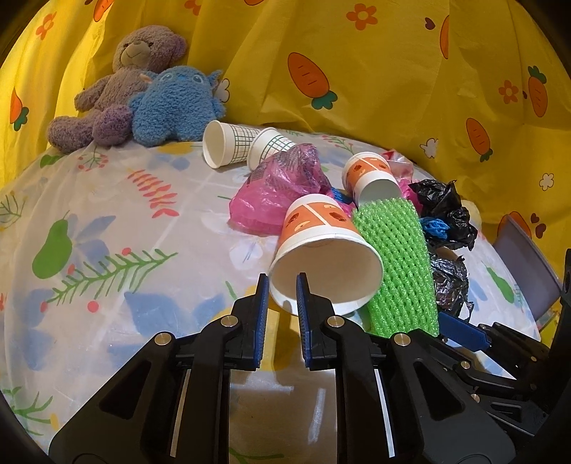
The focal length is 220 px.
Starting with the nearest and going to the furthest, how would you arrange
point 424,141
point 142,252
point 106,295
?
point 106,295
point 142,252
point 424,141

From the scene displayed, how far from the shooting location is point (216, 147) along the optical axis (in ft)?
0.922

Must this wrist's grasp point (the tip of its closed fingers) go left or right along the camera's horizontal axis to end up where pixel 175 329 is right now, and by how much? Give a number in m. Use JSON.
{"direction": "left", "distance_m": 0.068}

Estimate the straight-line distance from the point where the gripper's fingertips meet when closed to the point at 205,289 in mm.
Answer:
58

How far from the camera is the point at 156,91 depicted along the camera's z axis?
293mm

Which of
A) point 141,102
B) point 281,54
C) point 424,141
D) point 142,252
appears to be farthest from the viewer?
point 424,141

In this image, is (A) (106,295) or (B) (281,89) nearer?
(A) (106,295)

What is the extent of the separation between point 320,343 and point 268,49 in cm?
45.1

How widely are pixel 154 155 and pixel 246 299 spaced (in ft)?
1.000

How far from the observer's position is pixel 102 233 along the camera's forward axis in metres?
0.157

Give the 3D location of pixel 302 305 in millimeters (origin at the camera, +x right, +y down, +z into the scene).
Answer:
(8, 33, 89)

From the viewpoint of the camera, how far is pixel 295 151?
0.652 feet

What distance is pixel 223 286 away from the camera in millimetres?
151

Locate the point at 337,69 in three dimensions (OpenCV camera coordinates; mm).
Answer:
(131, -377, 406)

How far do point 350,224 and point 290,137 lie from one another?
13.91 inches

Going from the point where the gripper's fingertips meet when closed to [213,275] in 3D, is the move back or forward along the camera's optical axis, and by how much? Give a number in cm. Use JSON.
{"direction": "forward", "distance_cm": 2.6}

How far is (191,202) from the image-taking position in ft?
0.724

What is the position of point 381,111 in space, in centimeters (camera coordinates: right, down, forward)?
(23.4, -27.3, 42.4)

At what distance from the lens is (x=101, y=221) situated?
6.56 inches

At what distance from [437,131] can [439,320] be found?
49.3cm

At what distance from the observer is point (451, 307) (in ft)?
0.440

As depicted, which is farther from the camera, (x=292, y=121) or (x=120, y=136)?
(x=292, y=121)

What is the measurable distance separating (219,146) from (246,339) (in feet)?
0.860

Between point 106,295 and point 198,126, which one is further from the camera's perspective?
point 198,126

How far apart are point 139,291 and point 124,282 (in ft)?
0.054

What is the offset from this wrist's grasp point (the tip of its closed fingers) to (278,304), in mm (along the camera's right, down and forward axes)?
(-2, 17, 10)

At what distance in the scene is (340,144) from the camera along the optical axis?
0.451 m
